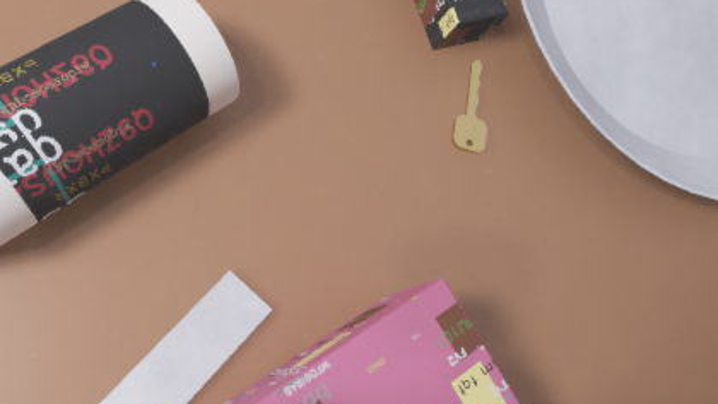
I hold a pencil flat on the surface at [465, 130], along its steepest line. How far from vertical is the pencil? Roughly 89°
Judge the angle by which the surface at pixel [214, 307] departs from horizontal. Roughly 0°
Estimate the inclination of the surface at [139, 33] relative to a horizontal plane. Roughly 12°
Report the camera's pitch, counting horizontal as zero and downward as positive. Roughly 66°
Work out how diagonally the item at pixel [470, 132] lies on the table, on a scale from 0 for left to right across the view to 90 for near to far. Roughly 81°
